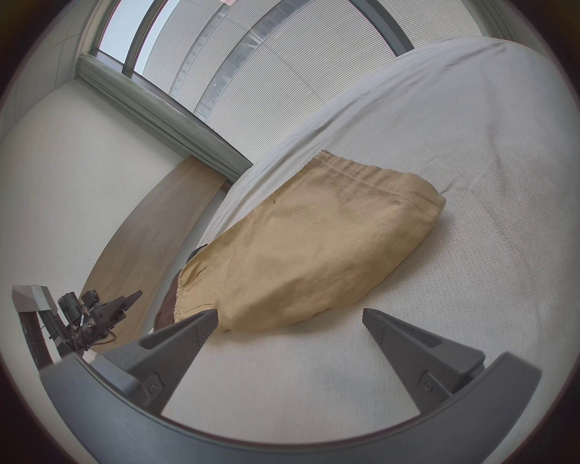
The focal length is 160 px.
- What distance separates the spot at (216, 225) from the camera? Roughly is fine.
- 75 cm
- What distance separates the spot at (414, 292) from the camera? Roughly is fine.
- 8 cm
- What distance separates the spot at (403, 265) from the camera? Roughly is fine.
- 9 cm
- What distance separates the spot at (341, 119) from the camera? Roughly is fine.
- 34 cm
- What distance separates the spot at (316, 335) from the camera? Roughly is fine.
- 11 cm
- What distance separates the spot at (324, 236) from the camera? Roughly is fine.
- 14 cm
